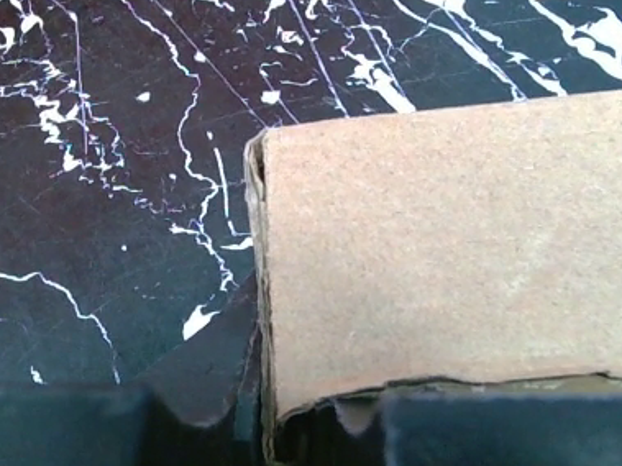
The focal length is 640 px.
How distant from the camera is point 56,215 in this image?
0.22 meters

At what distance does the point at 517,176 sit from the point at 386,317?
0.097ft

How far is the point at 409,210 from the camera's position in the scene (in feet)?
0.30

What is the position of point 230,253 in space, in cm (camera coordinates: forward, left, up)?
(20.3, 2.6, -0.6)

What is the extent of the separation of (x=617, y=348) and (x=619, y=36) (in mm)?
187

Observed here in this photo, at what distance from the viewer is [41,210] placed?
219mm

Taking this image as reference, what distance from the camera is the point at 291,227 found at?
0.299 ft

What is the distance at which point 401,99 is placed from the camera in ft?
0.74

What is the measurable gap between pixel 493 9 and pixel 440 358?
197 mm

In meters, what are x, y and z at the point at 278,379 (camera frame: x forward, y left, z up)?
(0.080, 0.004, -0.018)

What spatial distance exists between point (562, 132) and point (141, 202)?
153mm

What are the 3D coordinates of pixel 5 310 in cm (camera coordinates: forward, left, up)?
(20.3, 9.7, -2.5)

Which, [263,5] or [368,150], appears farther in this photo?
[263,5]

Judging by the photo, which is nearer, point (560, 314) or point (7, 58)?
point (560, 314)

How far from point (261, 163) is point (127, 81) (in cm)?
16.3

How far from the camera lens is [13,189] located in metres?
0.23

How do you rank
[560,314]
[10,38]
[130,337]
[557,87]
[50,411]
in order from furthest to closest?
[10,38]
[557,87]
[130,337]
[560,314]
[50,411]

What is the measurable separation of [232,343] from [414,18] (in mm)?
182

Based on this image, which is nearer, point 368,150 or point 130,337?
point 368,150

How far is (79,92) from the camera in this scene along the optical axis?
24.3 cm

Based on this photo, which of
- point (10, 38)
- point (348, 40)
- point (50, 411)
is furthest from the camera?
point (10, 38)

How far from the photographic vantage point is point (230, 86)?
0.775ft

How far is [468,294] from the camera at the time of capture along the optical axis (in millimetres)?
83
